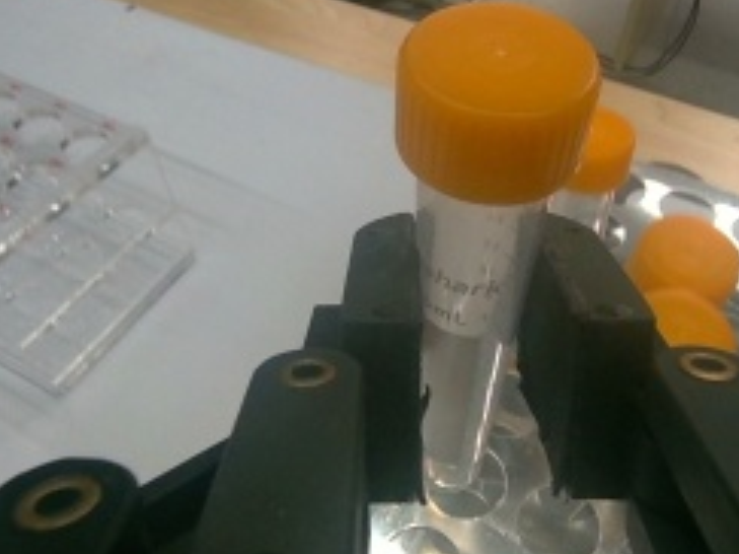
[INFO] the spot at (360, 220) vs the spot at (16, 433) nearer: The spot at (16, 433)
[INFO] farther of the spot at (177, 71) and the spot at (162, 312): The spot at (177, 71)
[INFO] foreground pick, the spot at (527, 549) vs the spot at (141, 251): The spot at (527, 549)
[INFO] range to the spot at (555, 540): 146 millimetres
